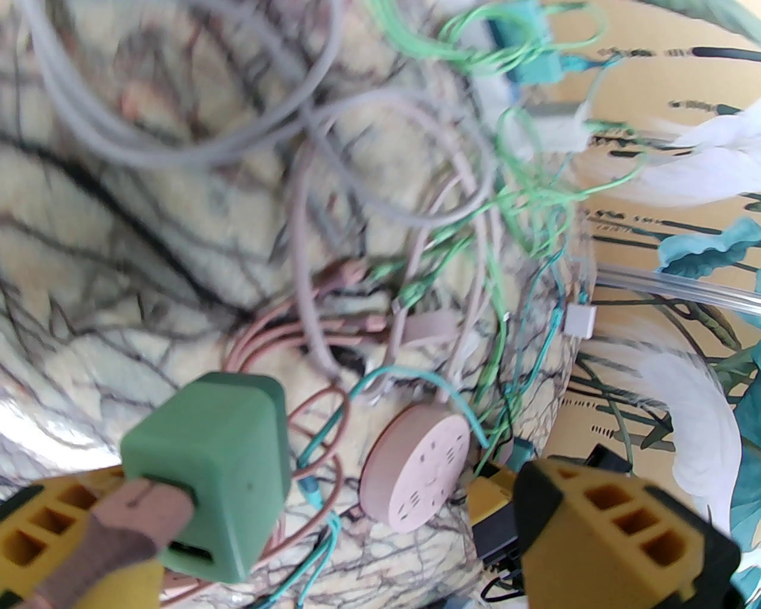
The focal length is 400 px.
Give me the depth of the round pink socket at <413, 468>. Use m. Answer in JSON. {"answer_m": 0.241}
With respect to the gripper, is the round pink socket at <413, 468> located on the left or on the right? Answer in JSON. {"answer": "right"}
